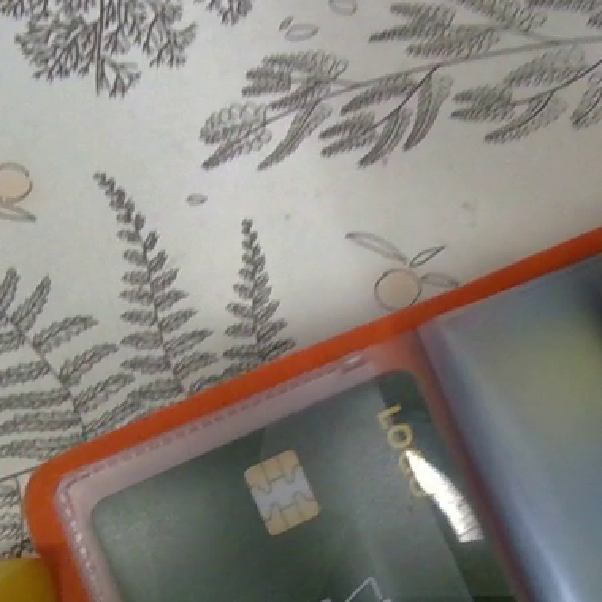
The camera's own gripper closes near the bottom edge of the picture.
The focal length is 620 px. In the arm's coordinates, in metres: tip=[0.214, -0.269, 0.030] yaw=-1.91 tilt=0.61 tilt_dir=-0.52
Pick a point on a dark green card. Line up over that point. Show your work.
Dark green card: at (311, 582)
Spot straight below the gripper: (362, 582)
Error right in the image ~ -0.009 m
Error up in the image ~ 0.000 m
Image right, in the arm's axes = (cos(yaw), sin(yaw)) = (cos(-1.91), sin(-1.91)) = (-0.333, -0.943)
Image up, in the arm's axes = (-sin(yaw), cos(yaw)) = (0.943, -0.333)
Move = error right * image right + error up * image up = -0.009 * (-0.333, -0.943) + 0.000 * (0.943, -0.333) = (0.003, 0.008) m
New position = tip + move = (0.214, -0.269) + (0.003, 0.008) = (0.217, -0.261) m
Distance to move = sqrt(0.003**2 + 0.008**2) = 0.009 m
Lined up already (within 0.02 m)? 0.009 < 0.02, so yes
